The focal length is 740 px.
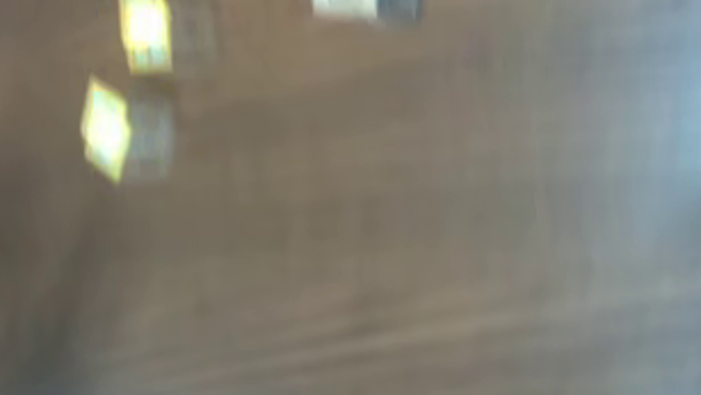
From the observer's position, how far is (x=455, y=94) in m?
0.281

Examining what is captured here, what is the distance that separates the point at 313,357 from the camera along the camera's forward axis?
335mm

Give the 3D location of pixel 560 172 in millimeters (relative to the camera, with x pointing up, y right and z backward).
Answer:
(9, 74, -258)

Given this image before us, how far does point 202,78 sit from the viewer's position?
14.22 inches

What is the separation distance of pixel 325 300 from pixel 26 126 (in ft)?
0.792

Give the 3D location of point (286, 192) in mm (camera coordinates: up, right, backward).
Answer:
(2, -28, -336)

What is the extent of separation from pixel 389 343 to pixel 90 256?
206 mm

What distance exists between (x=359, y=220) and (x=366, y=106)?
1.88 inches

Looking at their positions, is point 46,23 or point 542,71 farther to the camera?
point 46,23

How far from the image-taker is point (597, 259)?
0.830ft

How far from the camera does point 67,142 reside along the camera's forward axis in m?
0.432

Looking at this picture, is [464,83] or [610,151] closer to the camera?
[610,151]

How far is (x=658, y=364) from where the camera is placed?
0.800 ft

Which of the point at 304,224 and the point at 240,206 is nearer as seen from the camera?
the point at 304,224

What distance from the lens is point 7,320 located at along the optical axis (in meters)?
0.491

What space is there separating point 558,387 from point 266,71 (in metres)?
0.183

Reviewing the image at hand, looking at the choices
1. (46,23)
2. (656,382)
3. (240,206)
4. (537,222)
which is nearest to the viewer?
(656,382)

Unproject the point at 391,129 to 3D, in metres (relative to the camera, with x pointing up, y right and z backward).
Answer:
(0.027, 0.017, -0.299)

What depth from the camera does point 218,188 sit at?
362 mm

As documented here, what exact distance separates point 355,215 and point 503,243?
0.225ft

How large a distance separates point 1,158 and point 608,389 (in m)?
0.393

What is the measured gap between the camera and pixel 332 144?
0.318m

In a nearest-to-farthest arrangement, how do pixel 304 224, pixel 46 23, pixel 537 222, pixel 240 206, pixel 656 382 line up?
pixel 656 382 → pixel 537 222 → pixel 304 224 → pixel 240 206 → pixel 46 23
